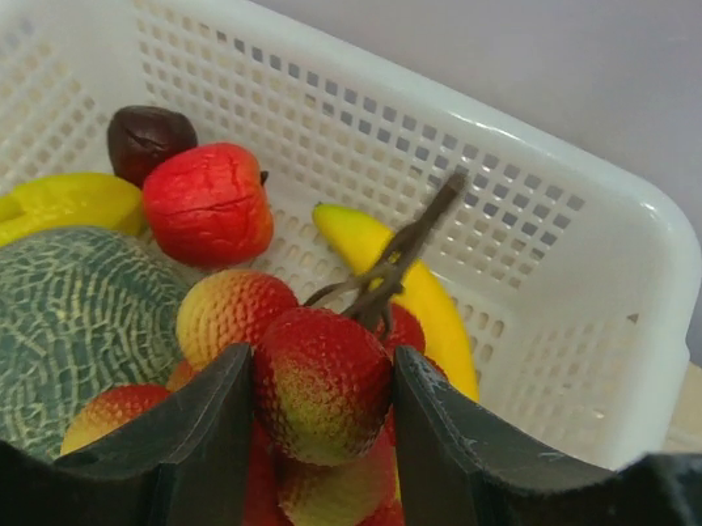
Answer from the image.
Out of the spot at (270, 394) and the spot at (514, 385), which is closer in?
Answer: the spot at (270, 394)
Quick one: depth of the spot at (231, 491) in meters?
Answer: ~0.099 meters
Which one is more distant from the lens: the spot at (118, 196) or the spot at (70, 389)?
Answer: the spot at (118, 196)
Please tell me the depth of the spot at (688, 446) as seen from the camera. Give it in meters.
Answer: ~0.308 meters
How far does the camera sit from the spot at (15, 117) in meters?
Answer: ~0.288 meters
